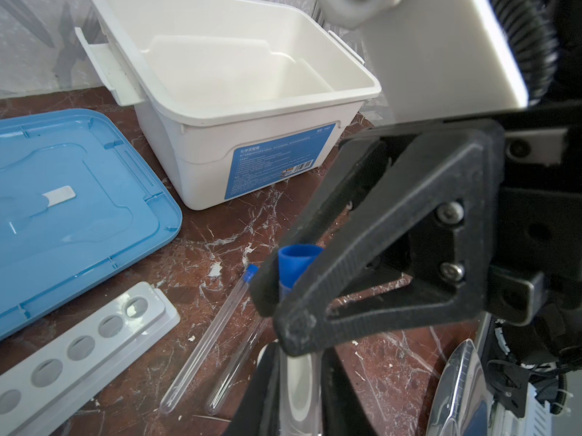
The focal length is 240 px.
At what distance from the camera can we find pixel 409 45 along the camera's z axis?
8.9 cm

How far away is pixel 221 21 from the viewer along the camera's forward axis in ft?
1.243

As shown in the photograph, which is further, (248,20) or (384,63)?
(248,20)

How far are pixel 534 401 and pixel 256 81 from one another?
0.687 metres

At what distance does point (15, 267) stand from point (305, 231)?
0.328m

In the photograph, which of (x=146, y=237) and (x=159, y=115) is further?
(x=146, y=237)

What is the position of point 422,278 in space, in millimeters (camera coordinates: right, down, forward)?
(52, 22, 95)

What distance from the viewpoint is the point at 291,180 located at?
17.83 inches

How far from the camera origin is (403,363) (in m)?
0.331

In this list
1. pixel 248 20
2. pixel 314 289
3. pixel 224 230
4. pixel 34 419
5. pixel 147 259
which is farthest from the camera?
pixel 248 20

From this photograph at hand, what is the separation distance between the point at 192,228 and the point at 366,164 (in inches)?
11.65

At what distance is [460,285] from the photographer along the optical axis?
0.277 ft

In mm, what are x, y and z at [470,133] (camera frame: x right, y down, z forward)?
(54, -23, 70)

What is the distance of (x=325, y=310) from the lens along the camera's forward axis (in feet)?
0.237

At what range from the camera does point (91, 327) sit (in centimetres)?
21.5

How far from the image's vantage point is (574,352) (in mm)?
296

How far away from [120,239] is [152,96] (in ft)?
0.574

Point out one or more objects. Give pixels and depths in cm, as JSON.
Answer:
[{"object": "cap", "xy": [296, 261], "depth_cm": 7.9}]
